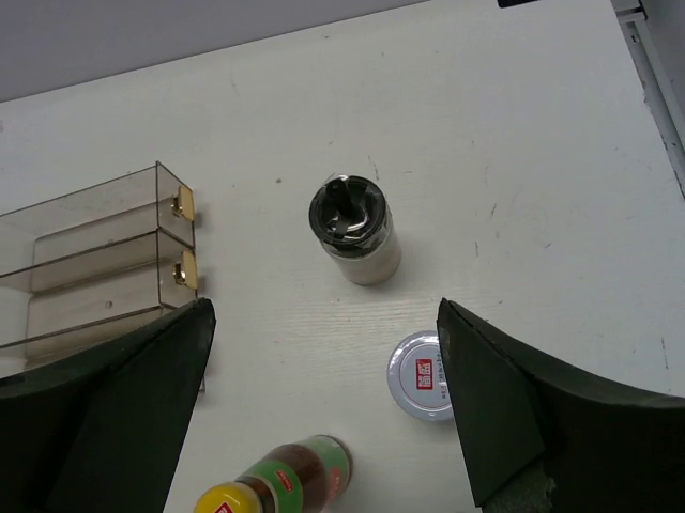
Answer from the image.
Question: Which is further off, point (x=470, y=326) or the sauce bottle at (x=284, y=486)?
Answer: The more distant is the sauce bottle at (x=284, y=486).

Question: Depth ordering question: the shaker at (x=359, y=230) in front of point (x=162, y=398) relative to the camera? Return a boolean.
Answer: false

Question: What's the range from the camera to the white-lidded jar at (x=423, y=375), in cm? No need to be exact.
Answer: It's about 29 centimetres away.

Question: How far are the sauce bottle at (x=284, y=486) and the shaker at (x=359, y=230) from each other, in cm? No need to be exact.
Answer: The distance is about 18 centimetres.

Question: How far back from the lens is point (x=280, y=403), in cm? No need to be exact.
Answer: Maybe 40 centimetres.

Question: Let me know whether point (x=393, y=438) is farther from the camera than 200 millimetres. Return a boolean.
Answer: true

